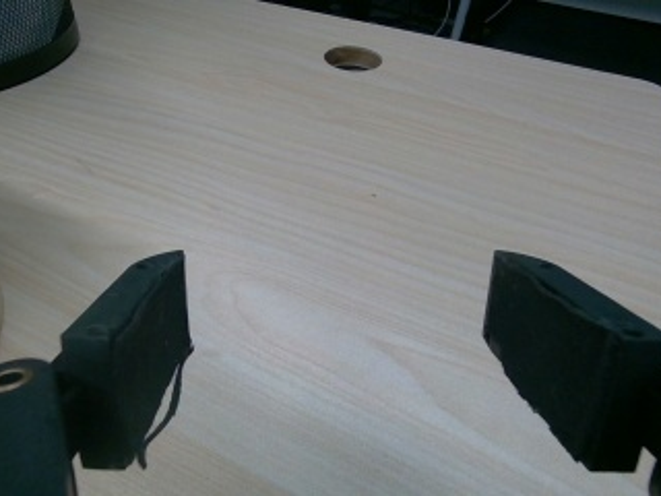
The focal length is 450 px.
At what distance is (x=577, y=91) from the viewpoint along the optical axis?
374 millimetres

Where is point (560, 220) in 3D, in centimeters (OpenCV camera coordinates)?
(13.0, -1.6, 26.4)

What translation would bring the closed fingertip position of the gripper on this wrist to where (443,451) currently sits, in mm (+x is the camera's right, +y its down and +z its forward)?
(41, 66, 54)

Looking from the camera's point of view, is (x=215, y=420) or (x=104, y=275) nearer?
(x=215, y=420)

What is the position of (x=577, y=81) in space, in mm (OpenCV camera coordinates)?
(204, -138, 388)

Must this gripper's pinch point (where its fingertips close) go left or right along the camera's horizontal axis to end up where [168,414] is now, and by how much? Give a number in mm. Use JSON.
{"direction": "left", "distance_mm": 61}

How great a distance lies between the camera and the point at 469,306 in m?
0.215

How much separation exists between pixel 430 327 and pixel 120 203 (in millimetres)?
176

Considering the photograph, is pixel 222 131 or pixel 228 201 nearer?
pixel 228 201

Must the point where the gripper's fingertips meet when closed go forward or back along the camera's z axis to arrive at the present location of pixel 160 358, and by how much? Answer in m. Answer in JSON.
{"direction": "back", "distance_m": 0.031}

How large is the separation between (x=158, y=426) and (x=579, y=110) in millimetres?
359

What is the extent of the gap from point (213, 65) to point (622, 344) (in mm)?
365

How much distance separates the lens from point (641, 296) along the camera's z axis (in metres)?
0.229

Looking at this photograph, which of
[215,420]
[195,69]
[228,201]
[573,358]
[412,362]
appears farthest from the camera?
[195,69]

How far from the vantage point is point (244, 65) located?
1.203 feet

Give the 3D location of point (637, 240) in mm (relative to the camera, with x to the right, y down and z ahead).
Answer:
(167, -4, 257)

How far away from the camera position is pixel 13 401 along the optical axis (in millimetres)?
54

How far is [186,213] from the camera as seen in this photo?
0.788ft

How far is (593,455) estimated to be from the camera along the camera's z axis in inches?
2.92

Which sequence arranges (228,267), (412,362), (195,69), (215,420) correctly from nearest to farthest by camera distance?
(215,420) → (412,362) → (228,267) → (195,69)

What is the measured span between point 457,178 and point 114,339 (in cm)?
25.0

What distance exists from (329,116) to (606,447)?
0.280m

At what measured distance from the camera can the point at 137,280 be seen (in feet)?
0.266

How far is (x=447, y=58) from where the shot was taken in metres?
0.401

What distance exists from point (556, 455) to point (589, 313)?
0.405ft

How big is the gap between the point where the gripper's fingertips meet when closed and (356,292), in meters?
0.102

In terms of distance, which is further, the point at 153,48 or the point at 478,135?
the point at 153,48
